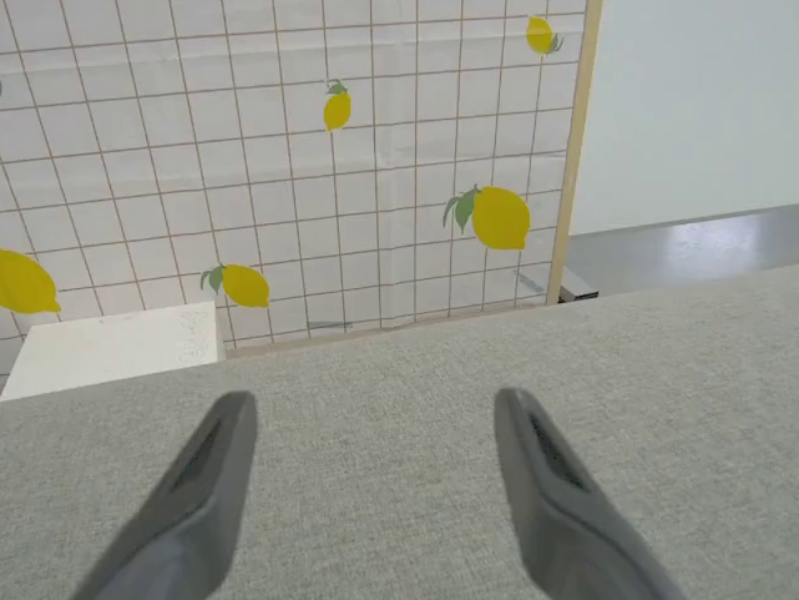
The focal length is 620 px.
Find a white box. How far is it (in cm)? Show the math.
Pixel: (111, 352)
Edge pixels: (14, 364), (218, 327)
Apparent size = √((218 − 14)² + (364 − 327)²) = 207 px
Real size ≈ 22.9 cm
Distance from the camera = focal length × real size ÷ apparent size = 620 × 22.9 ÷ 207 = 68.6 cm
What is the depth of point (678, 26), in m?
0.897
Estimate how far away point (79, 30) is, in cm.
58.9
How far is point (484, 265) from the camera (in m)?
0.836
